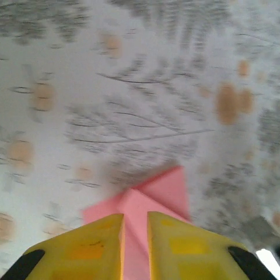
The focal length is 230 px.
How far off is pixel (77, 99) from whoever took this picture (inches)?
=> 5.8
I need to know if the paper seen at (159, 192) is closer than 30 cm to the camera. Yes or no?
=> yes
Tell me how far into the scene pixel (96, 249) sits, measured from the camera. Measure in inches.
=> 2.7
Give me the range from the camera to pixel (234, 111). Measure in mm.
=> 264
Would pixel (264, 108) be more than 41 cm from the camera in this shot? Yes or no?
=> no
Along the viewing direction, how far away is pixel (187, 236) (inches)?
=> 2.8
